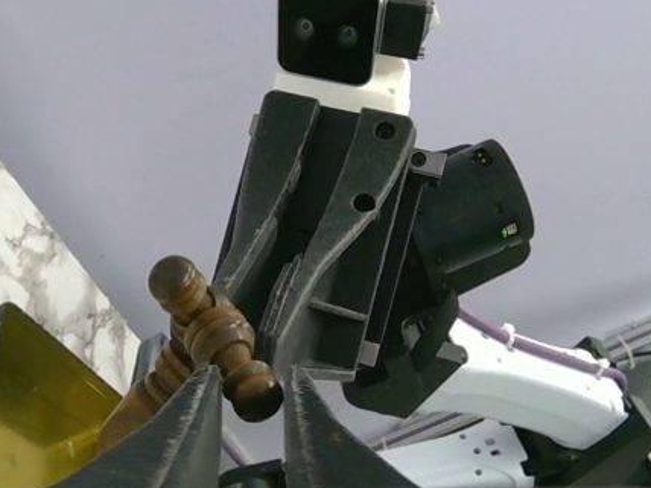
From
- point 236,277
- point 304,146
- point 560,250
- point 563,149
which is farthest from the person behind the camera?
point 560,250

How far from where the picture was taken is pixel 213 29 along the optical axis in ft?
2.17

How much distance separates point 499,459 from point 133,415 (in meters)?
0.44

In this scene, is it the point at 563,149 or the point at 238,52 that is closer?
the point at 238,52

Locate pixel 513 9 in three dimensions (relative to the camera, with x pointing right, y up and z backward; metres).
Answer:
(0.185, 0.231, -0.686)

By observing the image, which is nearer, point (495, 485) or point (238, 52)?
point (495, 485)

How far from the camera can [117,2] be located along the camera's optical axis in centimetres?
63.8

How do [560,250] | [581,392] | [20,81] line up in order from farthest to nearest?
[560,250] → [20,81] → [581,392]

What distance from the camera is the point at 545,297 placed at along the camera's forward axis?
84.2cm

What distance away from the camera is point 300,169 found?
0.834 feet

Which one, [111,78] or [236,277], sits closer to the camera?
[236,277]

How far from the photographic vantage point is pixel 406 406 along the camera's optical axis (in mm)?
376

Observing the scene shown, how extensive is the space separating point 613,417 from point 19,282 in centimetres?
50.1

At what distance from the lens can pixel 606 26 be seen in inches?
27.59

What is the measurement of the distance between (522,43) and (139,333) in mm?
541

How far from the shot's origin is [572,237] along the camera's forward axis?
0.81m

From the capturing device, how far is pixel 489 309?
84.3 cm

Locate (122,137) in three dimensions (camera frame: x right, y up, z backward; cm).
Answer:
(-21.6, 11.2, -69.5)

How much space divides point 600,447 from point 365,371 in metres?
0.24

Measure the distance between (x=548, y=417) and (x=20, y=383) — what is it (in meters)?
0.40

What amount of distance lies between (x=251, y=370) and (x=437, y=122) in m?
0.62

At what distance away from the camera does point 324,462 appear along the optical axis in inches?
3.43

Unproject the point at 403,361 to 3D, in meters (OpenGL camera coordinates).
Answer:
(0.042, -0.065, -0.360)
